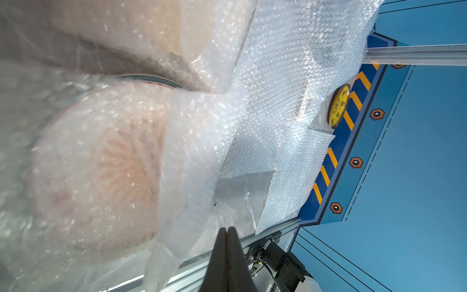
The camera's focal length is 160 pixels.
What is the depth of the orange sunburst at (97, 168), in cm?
15.9
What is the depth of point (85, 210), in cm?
16.5
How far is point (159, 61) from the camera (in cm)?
16.6
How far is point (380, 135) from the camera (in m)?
0.631
